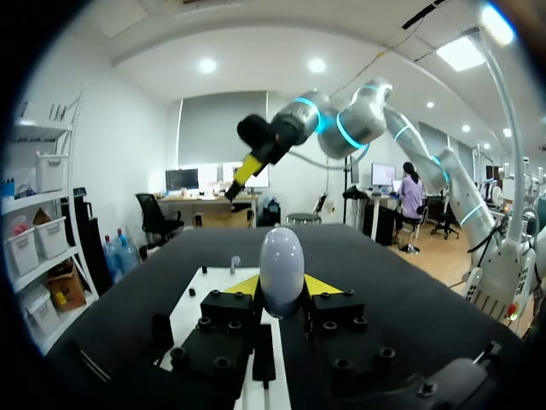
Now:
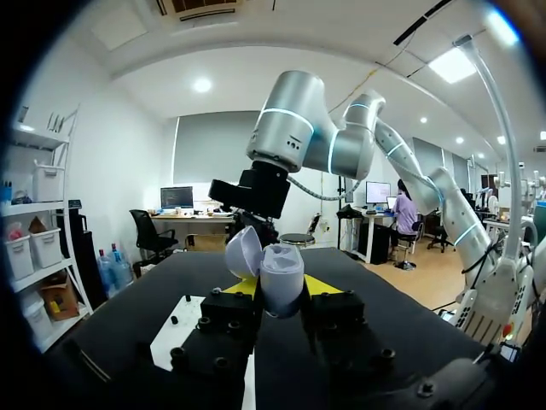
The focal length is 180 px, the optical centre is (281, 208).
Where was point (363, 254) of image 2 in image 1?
[368, 235]
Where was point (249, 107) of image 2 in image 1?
[254, 87]
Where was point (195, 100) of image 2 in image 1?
[199, 81]
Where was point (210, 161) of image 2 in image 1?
[214, 142]
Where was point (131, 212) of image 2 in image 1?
[137, 196]
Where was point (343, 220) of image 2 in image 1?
[348, 201]
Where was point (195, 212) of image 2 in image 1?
[201, 193]
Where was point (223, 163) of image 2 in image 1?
[227, 144]
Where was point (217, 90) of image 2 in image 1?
[222, 71]
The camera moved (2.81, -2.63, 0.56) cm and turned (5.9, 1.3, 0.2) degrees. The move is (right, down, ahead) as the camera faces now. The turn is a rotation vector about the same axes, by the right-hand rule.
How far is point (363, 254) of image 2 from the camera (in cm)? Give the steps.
Same point in image 1: (368, 235)
Lens distortion: too large to triangulate
Depth: about 243.9 cm
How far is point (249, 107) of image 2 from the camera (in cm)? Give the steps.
Same point in image 1: (254, 87)
Lens distortion: too large to triangulate
Depth: about 260.2 cm
